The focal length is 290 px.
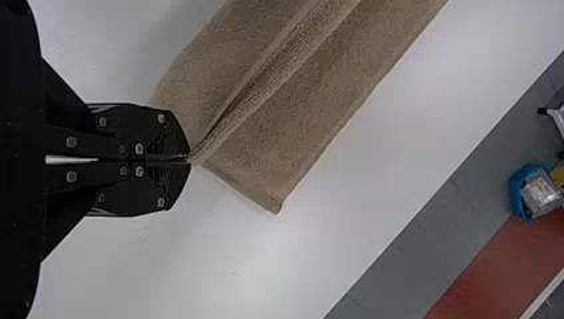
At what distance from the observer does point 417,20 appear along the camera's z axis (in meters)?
0.33

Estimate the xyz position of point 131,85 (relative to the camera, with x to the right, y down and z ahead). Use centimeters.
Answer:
(-14.7, -6.9, 27.1)

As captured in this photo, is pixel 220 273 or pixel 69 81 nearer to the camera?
pixel 69 81

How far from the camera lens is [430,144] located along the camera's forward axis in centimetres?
39.4

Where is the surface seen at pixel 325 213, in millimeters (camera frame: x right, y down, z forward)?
(50, 71, 370)

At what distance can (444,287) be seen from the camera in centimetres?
173.2

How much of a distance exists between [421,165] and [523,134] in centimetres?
169.1

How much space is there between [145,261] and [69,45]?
22.3 centimetres

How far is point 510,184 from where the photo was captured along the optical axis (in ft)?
5.45

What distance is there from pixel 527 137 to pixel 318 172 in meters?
1.86

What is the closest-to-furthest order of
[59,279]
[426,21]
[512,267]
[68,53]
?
[68,53] → [59,279] → [426,21] → [512,267]

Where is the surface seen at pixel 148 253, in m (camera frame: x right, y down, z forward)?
(-0.150, 0.103, 0.312)

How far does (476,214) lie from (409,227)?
480mm

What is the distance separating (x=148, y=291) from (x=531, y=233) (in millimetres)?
2387

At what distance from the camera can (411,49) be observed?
1.152 feet

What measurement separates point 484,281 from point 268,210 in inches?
83.84

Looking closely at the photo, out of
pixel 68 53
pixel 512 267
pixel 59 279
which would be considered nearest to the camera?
pixel 68 53

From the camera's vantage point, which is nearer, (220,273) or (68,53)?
(68,53)

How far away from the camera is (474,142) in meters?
0.42

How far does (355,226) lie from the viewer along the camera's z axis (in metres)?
0.39

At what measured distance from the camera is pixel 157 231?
0.31 m

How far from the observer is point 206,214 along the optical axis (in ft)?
1.06

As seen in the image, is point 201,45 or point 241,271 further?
point 241,271
